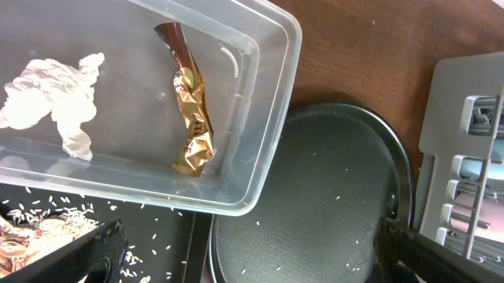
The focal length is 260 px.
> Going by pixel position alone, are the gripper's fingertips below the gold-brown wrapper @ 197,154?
Yes.
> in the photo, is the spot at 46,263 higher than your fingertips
No.
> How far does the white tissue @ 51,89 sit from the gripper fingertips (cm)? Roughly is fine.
Roughly 22 centimeters.
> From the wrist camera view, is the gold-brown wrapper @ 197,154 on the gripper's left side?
Yes.
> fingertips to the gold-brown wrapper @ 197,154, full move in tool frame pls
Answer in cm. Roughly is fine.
6 centimeters left, 6 centimeters down, 17 centimeters forward.
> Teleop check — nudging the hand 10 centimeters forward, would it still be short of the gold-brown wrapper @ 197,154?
Yes.
